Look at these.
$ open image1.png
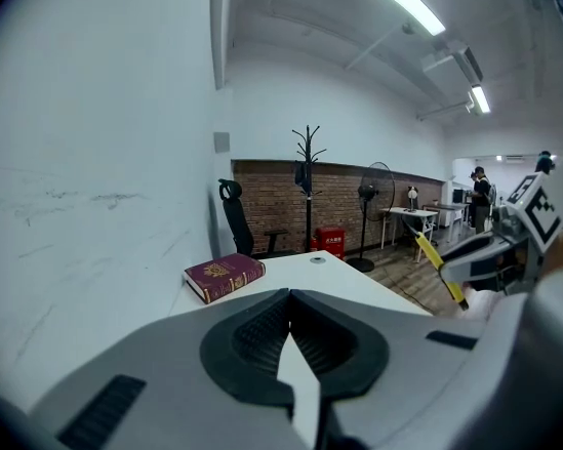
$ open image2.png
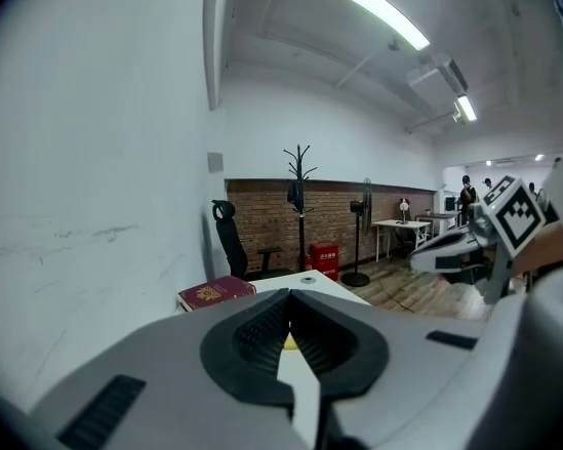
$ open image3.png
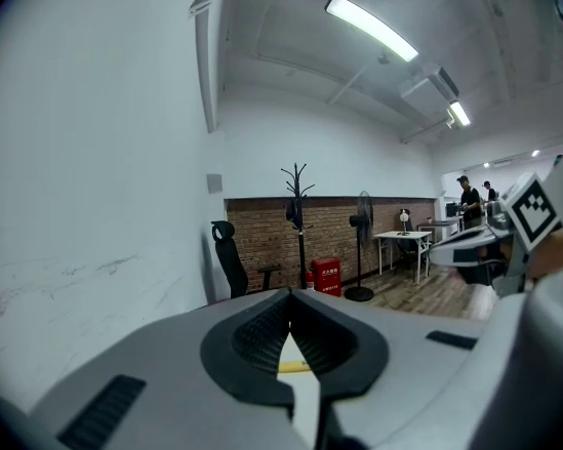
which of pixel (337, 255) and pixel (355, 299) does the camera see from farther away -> Pixel (337, 255).
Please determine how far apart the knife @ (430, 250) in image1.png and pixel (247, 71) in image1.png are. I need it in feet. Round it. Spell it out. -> Eight feet.
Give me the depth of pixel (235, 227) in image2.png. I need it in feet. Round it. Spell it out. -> Five feet.
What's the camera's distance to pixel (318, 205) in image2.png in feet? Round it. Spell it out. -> Seven feet.
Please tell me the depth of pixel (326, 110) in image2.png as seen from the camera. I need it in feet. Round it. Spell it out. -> Seven feet.
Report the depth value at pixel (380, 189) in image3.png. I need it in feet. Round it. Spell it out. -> Eight feet.
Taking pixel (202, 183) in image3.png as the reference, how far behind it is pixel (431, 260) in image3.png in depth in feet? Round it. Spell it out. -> Three feet.
